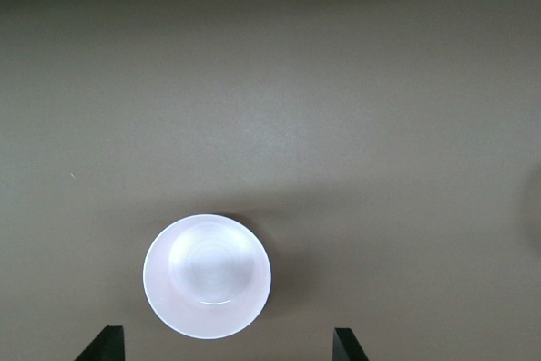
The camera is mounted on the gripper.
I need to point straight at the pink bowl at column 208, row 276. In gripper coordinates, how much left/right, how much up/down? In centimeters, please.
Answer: left: 3.7 centimeters / down: 3.6 centimeters
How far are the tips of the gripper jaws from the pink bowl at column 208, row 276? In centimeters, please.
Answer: 21.2 centimeters
